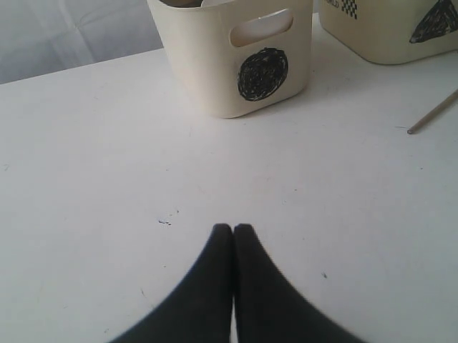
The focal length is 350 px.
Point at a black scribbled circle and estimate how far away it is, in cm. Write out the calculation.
Position in the image: (262, 73)
Edges: (238, 88), (287, 61)
Apparent size = √((287 - 238)² + (88 - 61)²) = 56 px
True size ≈ 6.9 cm
Distance = focal length · true size / apparent size = 350 · 6.9 / 56 = 43.1 cm
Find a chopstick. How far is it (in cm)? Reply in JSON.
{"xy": [447, 103], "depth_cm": 41.4}
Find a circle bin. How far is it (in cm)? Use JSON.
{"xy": [234, 80], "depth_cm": 42.2}
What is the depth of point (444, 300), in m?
0.24
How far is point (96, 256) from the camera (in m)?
0.33
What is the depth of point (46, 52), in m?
0.73
